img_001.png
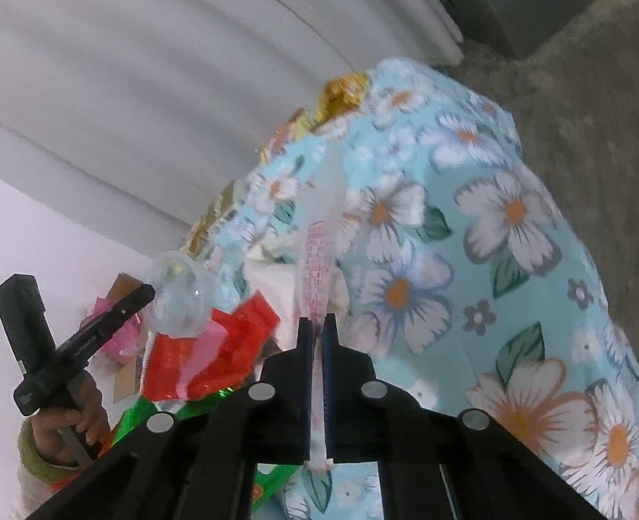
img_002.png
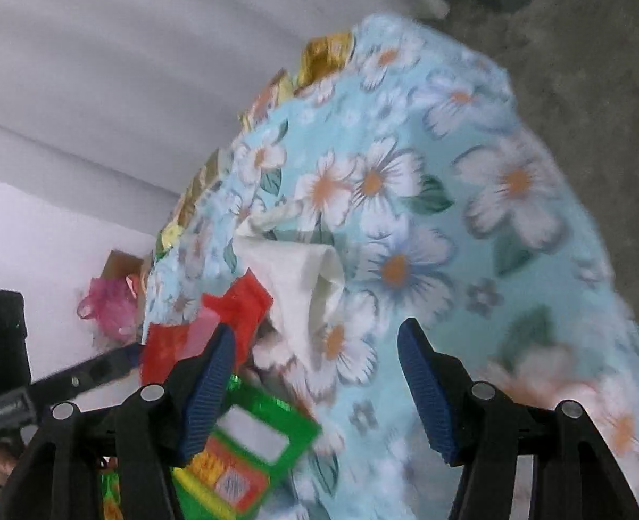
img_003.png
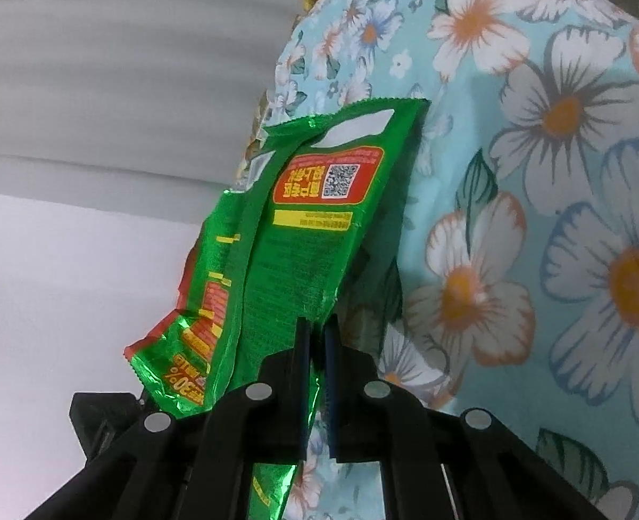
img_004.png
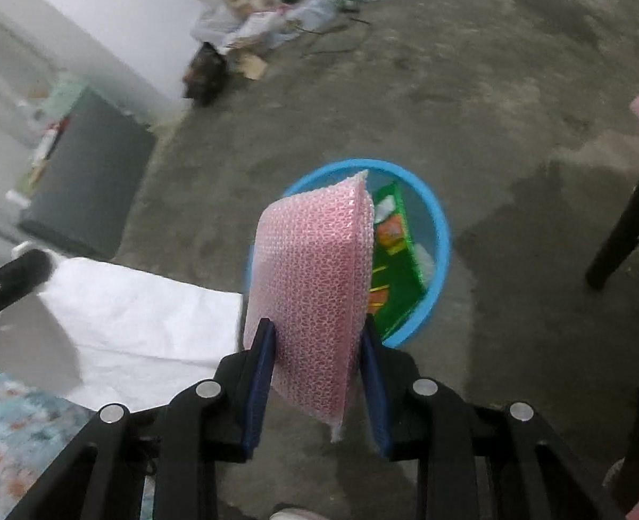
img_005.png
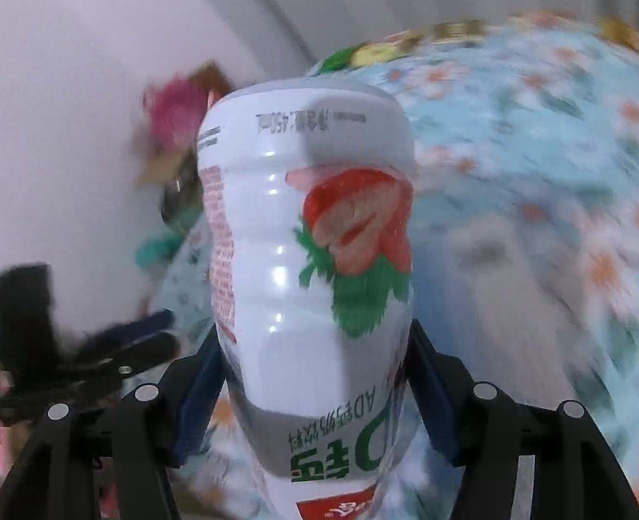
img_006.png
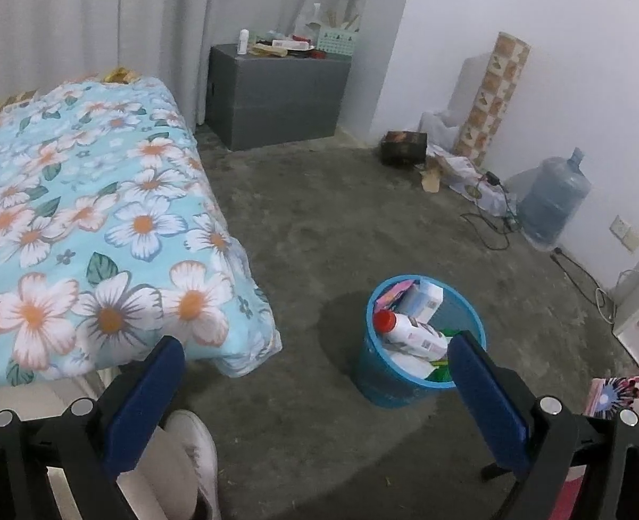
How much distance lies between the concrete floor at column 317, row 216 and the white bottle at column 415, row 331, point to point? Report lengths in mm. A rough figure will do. Around 619 millimeters.
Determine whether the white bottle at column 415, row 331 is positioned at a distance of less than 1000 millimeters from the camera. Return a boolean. True
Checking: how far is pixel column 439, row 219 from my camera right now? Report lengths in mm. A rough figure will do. Around 1236 millimeters.
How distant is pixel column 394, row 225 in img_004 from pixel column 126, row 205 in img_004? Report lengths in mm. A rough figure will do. Around 1146 millimeters.
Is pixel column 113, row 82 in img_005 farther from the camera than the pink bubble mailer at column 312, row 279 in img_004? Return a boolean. True
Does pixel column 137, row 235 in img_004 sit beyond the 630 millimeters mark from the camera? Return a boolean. True
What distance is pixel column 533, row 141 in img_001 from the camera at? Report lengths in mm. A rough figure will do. Around 644 millimeters.
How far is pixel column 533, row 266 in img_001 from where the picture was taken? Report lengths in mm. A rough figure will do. Around 132 millimeters.
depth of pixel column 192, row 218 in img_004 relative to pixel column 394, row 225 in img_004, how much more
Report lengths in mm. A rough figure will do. Around 520 millimeters.
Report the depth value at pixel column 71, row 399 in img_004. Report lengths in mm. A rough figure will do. Around 127 millimeters.
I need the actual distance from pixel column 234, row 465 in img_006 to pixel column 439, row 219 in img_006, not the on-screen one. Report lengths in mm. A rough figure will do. Around 1101 millimeters.
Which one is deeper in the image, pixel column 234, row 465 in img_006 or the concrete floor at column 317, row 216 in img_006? The concrete floor at column 317, row 216 in img_006.
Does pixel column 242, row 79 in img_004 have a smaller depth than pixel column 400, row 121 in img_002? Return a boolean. False
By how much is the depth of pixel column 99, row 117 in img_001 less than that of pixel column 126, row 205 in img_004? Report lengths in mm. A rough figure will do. 261 millimeters.
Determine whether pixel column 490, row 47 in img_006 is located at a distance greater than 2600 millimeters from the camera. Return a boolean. False
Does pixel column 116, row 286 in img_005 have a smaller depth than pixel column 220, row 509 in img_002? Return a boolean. False
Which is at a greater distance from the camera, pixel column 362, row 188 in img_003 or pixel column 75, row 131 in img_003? Pixel column 75, row 131 in img_003.
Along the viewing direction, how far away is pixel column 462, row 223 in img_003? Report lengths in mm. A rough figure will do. Around 108 millimeters.
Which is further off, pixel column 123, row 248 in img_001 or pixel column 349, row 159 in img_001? Pixel column 123, row 248 in img_001.
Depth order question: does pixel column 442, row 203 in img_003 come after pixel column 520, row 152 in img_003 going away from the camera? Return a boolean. True
